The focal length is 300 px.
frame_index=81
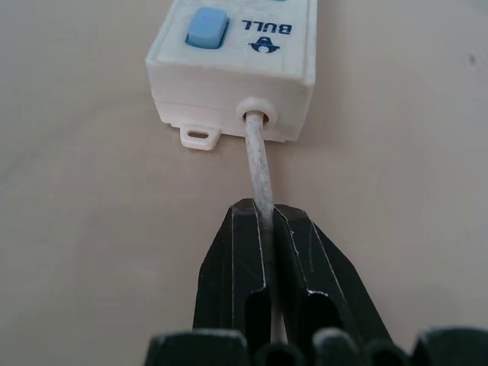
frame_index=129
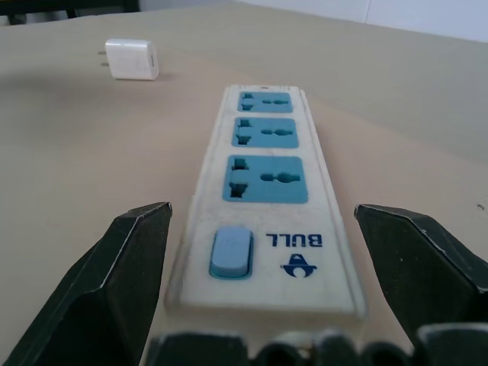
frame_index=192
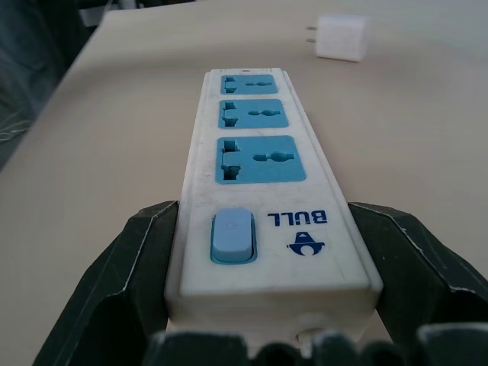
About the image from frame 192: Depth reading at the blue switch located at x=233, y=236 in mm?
78 mm

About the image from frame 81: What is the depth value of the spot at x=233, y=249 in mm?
67 mm

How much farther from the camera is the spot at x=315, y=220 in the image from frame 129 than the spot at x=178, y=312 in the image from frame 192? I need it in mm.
28 mm

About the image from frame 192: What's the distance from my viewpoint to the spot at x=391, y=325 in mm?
70 mm

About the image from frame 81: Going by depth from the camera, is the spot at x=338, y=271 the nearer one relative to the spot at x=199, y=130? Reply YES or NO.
YES

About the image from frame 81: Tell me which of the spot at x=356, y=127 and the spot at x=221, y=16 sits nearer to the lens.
The spot at x=221, y=16

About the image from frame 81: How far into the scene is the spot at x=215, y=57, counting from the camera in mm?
104 mm

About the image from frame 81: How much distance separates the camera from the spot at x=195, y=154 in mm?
133 mm

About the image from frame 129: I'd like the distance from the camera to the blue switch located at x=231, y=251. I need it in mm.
85 mm

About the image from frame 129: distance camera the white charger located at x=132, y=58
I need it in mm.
294 mm

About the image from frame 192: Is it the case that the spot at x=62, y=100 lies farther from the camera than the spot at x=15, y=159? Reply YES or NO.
YES

